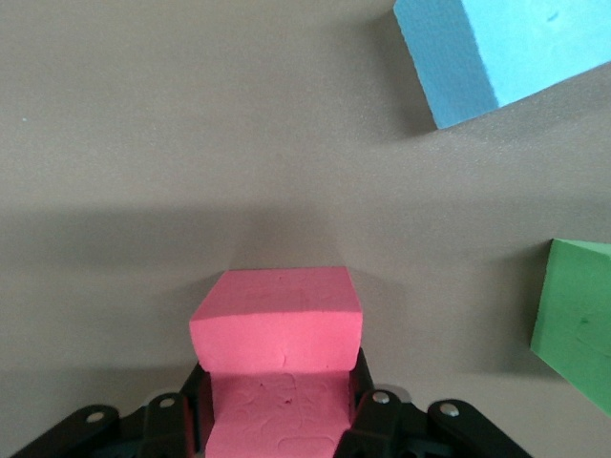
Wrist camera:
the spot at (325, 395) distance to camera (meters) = 0.131
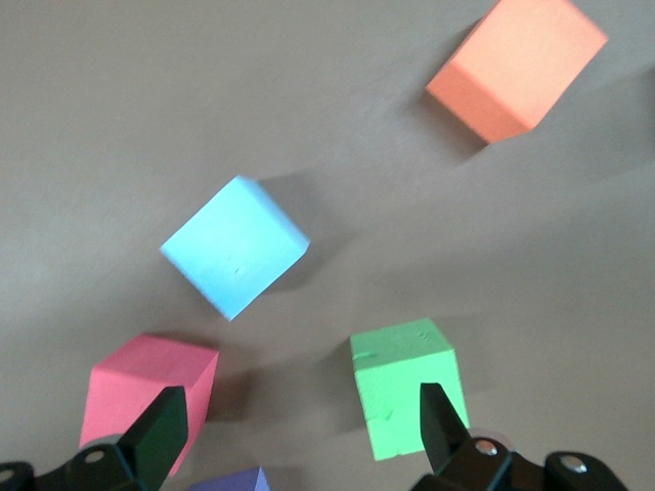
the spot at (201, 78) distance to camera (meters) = 0.271
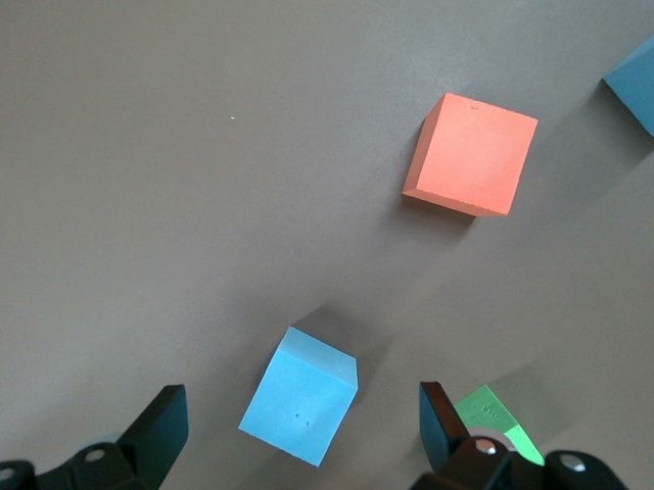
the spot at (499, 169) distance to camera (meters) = 0.241
